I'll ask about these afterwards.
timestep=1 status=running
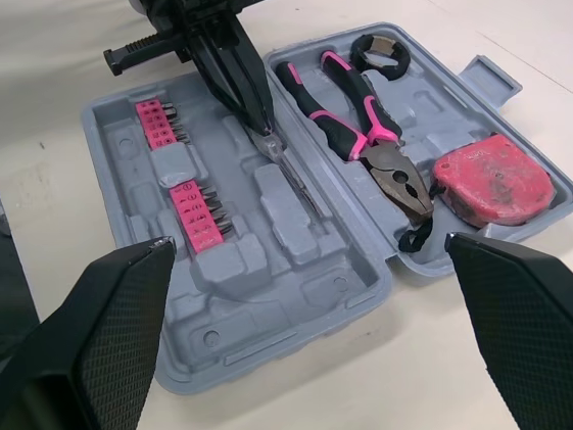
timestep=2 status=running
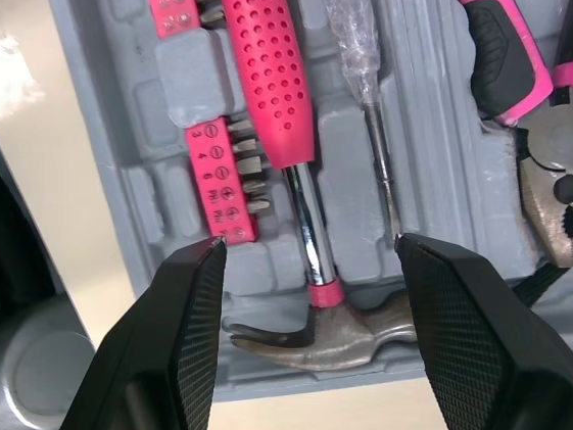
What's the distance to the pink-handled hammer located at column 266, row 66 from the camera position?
roughly 13.6 cm
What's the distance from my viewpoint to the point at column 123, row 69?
roughly 15.2 cm
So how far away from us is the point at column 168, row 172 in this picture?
roughly 15.2 cm
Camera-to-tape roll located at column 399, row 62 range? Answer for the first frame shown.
roughly 30.3 cm
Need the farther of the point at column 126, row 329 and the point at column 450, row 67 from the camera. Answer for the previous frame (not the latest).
the point at column 450, row 67
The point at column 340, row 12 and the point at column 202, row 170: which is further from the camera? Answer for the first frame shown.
the point at column 340, row 12
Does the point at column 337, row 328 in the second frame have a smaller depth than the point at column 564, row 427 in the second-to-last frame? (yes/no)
no
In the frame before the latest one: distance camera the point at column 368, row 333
roughly 19.8 cm
